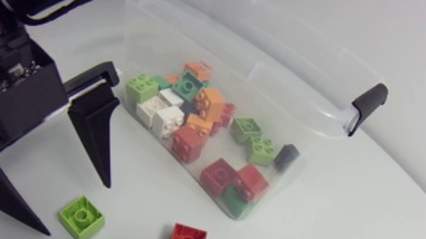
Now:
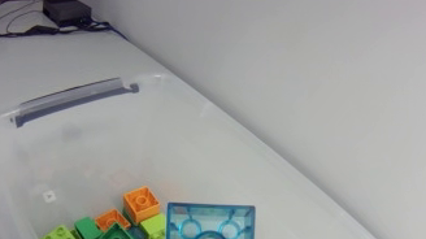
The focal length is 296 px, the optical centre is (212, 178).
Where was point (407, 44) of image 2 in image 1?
out of view
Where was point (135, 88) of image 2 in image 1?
out of view
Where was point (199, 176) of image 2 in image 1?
[245, 45]
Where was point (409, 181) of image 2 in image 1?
[391, 83]
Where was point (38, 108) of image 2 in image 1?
out of view
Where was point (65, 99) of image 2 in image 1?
out of view
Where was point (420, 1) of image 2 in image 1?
out of view
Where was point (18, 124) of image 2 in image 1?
out of view
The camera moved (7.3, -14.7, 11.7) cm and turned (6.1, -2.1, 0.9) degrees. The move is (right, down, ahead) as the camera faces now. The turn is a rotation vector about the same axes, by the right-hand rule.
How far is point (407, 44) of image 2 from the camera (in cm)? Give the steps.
In image 1: out of view, so can't triangulate
Depth by eye ≈ 30.9 cm
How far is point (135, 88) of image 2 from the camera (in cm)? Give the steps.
In image 1: out of view, so can't triangulate
Depth by eye ≈ 26.4 cm
